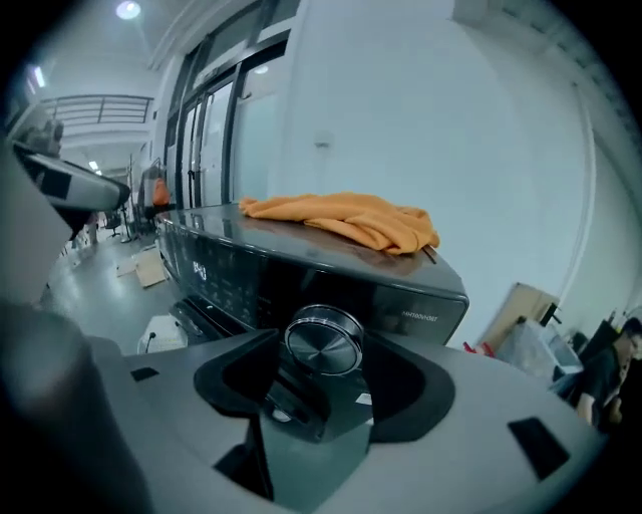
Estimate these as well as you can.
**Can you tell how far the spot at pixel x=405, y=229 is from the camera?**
Close to 6.1 inches.

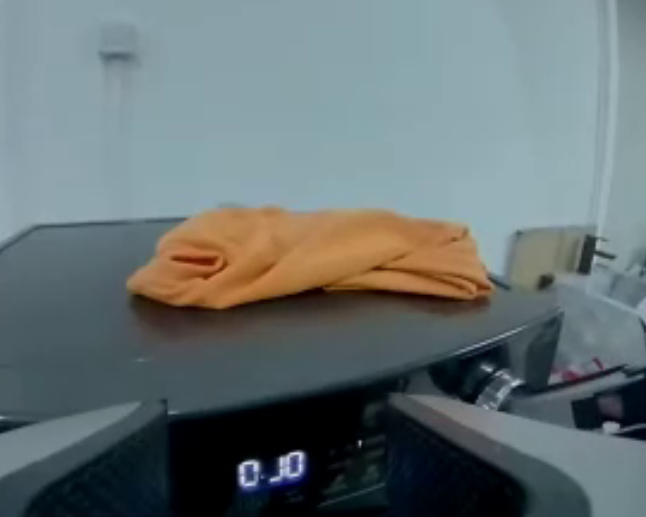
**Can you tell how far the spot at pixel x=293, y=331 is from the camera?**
Close to 10.6 inches.

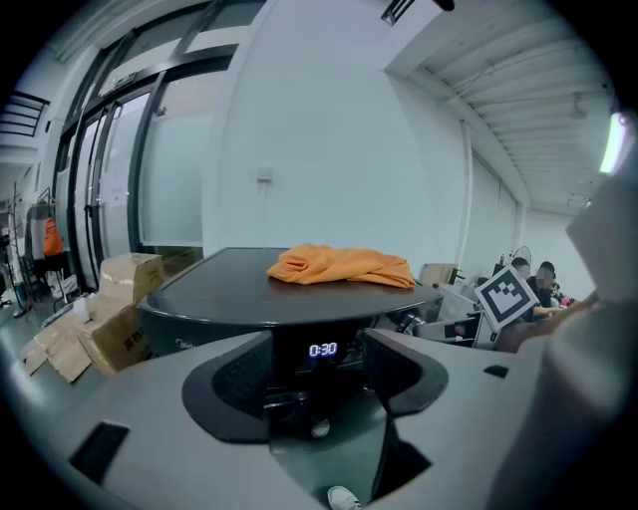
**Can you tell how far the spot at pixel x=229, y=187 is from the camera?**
Close to 30.5 inches.

